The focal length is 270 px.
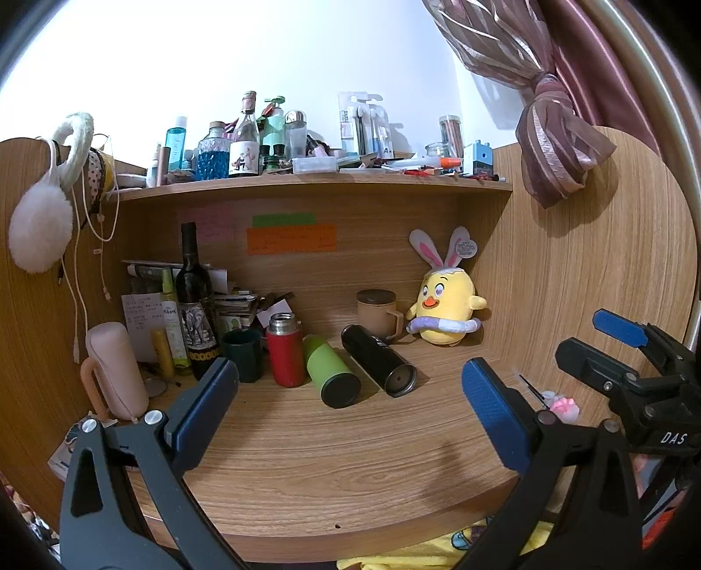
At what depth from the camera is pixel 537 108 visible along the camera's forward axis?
0.240m

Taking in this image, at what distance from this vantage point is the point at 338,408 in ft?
1.295

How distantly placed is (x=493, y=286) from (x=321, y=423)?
0.446 m

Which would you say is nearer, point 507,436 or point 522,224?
point 507,436

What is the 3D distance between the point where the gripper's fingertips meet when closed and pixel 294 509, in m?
0.227

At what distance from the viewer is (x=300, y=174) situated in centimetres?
36.4

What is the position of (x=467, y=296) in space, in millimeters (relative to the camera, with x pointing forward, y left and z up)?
(546, -256, -27)

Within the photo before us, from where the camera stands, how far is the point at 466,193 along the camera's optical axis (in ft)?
1.822

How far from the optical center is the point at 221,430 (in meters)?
0.322

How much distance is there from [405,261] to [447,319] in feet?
0.651

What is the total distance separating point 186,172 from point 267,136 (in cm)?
19.0

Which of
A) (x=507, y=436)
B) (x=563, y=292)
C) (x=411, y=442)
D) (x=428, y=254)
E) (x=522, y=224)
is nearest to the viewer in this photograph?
(x=507, y=436)

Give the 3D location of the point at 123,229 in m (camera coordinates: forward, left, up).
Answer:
(0.391, 0.458, 0.111)

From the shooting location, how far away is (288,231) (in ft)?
1.959

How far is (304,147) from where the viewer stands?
0.472m

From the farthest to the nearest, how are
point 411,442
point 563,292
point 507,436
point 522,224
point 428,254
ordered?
1. point 428,254
2. point 522,224
3. point 563,292
4. point 411,442
5. point 507,436

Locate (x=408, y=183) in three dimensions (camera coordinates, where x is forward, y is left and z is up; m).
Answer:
(0.407, -0.095, 0.163)

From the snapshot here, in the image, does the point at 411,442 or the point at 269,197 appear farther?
the point at 269,197

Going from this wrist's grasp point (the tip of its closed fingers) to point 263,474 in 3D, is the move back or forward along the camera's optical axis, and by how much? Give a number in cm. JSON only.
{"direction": "forward", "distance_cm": 12.4}

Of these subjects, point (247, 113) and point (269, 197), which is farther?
point (269, 197)

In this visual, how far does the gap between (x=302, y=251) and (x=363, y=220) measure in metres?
0.160

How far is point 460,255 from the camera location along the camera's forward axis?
599 mm

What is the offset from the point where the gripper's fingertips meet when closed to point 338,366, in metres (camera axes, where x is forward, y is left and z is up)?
(0.280, 0.018, -0.094)

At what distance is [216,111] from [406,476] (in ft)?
2.633

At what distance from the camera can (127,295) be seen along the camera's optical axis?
39.0cm

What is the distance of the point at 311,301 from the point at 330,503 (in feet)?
1.549

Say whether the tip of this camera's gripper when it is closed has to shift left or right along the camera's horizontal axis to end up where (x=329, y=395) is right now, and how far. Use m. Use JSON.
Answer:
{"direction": "left", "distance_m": 0.031}
